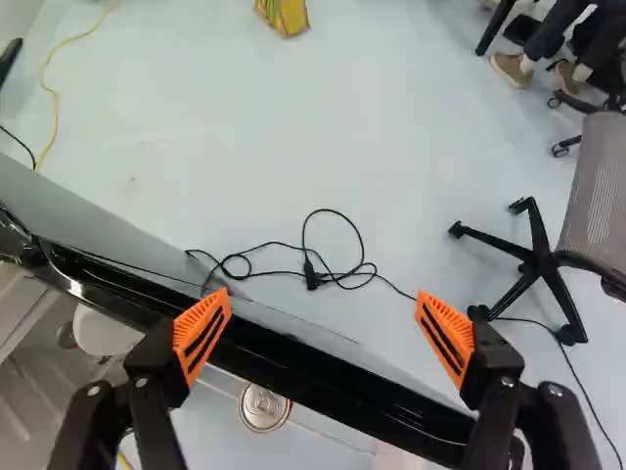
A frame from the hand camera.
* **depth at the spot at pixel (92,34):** 1.59 meters.
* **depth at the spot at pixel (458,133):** 1.29 meters.
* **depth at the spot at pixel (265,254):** 1.07 meters.
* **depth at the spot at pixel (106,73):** 1.45 meters.
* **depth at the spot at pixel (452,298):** 1.00 meters.
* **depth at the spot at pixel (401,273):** 1.04 meters.
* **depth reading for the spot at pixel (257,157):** 1.24 meters.
